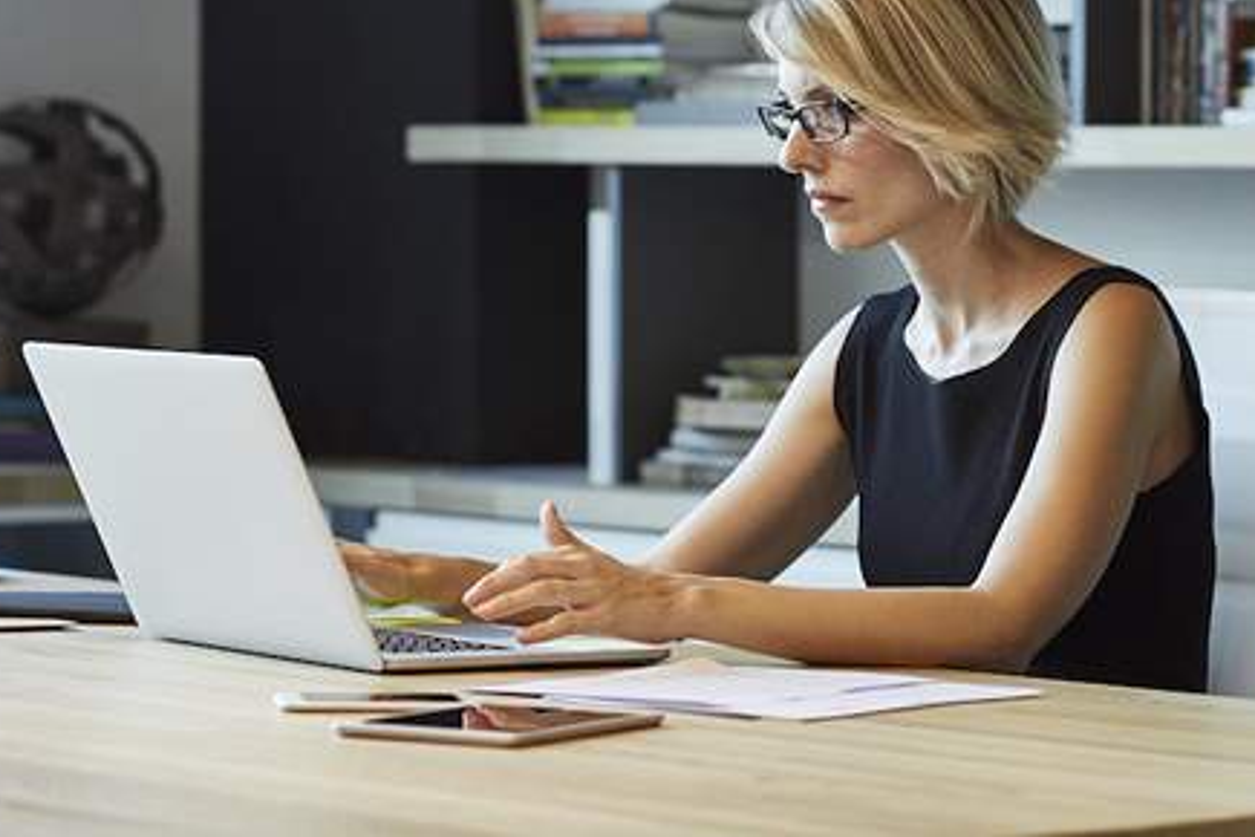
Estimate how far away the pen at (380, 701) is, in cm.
229.9
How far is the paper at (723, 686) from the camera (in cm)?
236.1
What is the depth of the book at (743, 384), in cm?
439.5
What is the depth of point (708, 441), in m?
4.39
